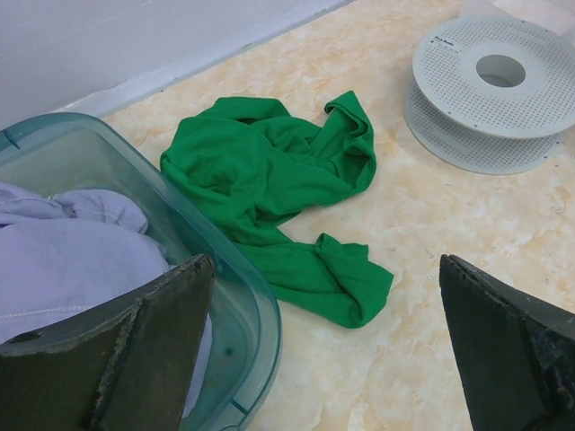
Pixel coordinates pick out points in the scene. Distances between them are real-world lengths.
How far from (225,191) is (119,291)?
12.8 centimetres

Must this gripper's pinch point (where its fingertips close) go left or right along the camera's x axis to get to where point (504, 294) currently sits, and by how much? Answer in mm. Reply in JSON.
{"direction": "right", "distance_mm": 43}

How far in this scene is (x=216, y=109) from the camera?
1.510 feet

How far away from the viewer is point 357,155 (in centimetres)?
42.2

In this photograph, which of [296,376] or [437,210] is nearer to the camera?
[296,376]

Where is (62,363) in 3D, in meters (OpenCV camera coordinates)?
(-0.038, 0.025, 0.069)

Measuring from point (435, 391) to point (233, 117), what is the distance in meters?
0.35

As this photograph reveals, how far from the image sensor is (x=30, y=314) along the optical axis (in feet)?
1.01

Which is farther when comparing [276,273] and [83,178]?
[83,178]

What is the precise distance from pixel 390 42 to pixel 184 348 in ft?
1.80

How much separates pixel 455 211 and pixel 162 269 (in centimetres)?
30.1

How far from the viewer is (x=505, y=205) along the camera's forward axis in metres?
0.40

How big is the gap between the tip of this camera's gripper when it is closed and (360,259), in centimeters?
20.9

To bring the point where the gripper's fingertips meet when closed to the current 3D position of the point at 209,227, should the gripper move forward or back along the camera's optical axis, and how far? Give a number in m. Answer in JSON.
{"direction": "forward", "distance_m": 0.183}

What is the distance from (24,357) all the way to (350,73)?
0.53 metres

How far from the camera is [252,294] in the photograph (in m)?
0.30

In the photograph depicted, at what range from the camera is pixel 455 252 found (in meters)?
0.38

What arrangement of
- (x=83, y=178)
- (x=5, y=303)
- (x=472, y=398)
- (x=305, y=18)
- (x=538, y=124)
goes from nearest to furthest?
1. (x=472, y=398)
2. (x=5, y=303)
3. (x=538, y=124)
4. (x=83, y=178)
5. (x=305, y=18)

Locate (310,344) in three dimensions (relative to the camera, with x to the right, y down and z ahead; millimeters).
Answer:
(22, 118, 356)

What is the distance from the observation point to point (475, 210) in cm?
40.4

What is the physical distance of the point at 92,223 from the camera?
0.38m

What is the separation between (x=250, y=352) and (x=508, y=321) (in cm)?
29.5

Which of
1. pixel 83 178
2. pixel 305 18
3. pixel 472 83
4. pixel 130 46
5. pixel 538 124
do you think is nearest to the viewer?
pixel 538 124

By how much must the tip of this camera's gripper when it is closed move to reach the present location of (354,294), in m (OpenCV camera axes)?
(0.044, 0.050, 0.188)

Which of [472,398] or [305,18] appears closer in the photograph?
[472,398]

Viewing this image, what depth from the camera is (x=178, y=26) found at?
533mm

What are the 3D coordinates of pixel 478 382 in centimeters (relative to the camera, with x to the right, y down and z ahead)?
(5.5, 4.8, 10.6)
